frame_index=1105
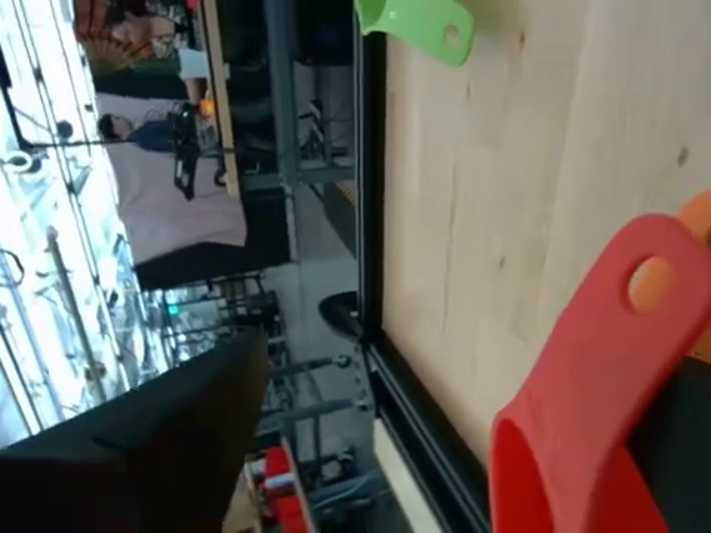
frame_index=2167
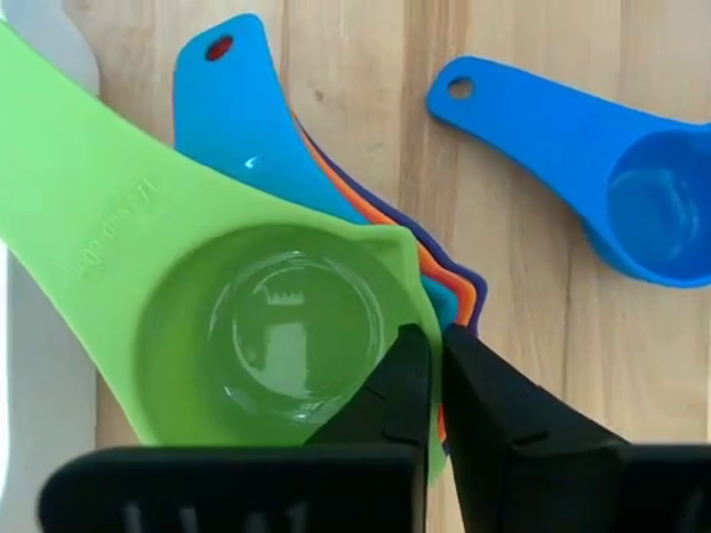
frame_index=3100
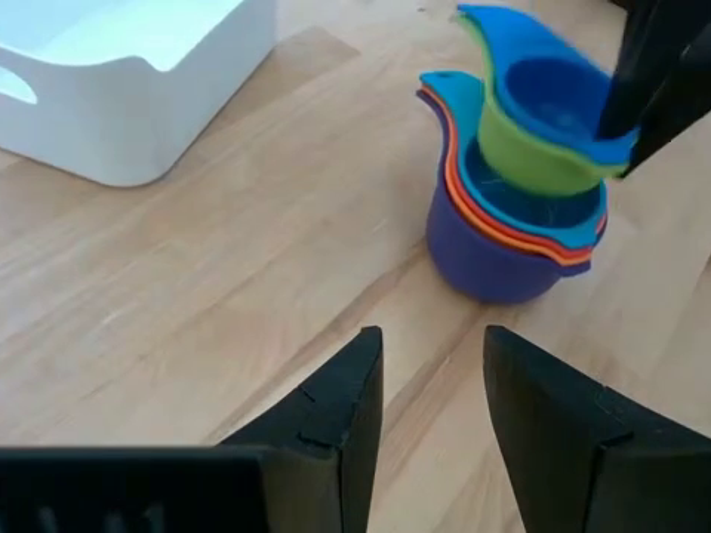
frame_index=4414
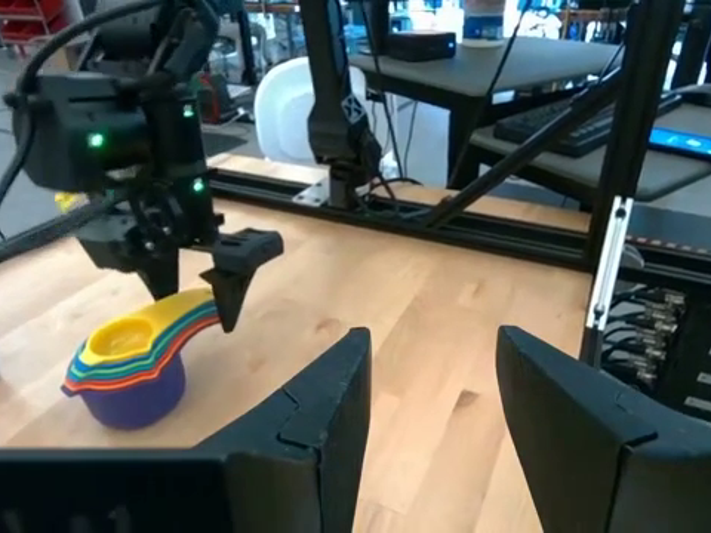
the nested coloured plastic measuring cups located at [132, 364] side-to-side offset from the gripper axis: 21.7 cm left
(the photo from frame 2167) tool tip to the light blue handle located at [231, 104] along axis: 3.6 cm
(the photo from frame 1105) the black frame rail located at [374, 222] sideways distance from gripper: 2.6 cm left
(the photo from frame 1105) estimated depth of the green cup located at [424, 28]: 24.7 cm
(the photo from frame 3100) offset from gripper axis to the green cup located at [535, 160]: 4.7 cm right, then 3.2 cm up
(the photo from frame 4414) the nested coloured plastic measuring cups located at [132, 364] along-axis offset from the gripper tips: 23.5 cm
